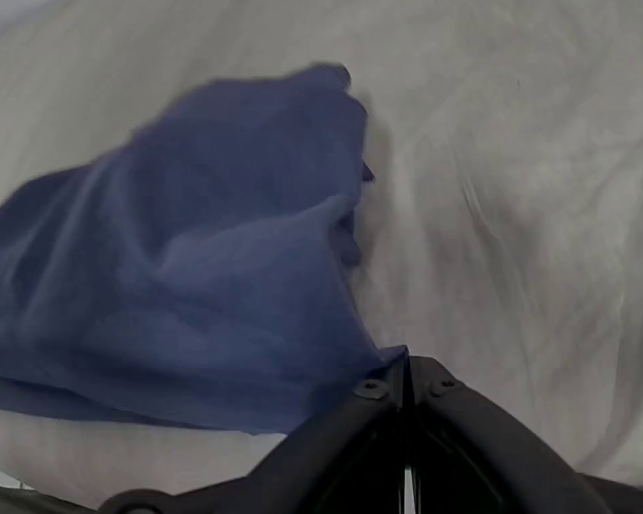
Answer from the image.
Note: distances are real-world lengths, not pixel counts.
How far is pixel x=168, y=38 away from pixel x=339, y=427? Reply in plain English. About 39.3 centimeters.
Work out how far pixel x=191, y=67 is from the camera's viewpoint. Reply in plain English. Close to 29.0 centimeters.
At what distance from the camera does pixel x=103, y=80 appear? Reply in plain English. That's 33.7 centimeters.
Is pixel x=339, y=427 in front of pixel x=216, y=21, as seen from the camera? Yes.
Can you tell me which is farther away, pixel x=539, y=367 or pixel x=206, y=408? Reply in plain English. Pixel x=206, y=408 sits farther back.
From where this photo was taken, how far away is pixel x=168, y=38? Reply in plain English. About 33.2 centimeters.
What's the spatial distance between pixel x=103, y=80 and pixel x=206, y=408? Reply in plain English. approx 34.1 centimeters
